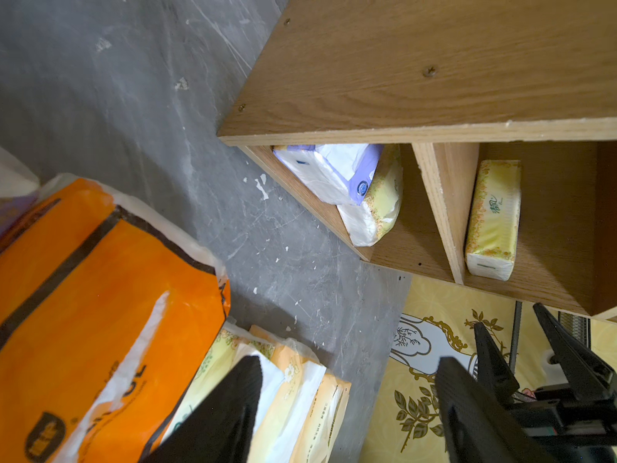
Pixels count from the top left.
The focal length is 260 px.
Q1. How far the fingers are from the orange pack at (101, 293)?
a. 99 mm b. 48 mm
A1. a

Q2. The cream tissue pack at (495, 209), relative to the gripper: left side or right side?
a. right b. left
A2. a

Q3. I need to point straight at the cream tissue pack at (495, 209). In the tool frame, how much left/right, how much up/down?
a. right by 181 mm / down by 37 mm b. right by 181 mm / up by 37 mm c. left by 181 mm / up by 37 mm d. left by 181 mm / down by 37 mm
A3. a

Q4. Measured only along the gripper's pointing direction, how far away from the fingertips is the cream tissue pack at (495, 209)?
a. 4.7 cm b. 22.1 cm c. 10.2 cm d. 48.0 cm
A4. b

